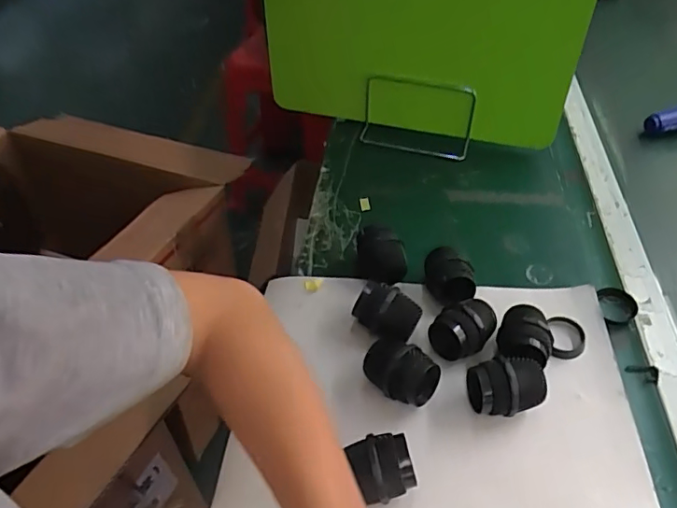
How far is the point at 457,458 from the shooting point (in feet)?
1.371

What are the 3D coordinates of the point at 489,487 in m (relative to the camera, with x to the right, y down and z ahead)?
(0.117, 0.181, 0.400)

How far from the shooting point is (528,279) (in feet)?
1.810

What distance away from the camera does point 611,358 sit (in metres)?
0.478

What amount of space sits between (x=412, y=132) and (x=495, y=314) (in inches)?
13.95

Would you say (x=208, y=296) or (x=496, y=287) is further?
(x=496, y=287)

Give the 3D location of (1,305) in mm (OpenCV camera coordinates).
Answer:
(-150, 23, 249)

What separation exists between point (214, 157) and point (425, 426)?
86.9cm

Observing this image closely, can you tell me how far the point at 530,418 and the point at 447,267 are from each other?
0.514ft

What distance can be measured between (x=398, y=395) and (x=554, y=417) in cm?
13.5

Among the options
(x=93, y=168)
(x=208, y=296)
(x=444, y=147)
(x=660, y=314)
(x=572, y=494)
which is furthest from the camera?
(x=93, y=168)

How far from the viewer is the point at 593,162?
27.74 inches

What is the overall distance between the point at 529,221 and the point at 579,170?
5.38 inches

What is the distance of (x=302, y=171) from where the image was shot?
1.392 meters

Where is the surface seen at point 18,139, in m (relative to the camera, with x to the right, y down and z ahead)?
(-0.674, -0.243, 1.176)

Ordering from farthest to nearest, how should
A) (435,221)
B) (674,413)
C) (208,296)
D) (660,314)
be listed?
(435,221) > (660,314) > (674,413) > (208,296)

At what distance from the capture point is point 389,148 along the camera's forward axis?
0.738 m

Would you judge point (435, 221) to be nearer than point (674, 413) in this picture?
No

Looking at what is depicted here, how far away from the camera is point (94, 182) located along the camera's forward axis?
1174 millimetres

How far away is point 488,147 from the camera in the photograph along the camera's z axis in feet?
2.335

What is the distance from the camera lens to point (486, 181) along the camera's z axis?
0.662 metres

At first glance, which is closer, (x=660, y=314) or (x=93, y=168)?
(x=660, y=314)
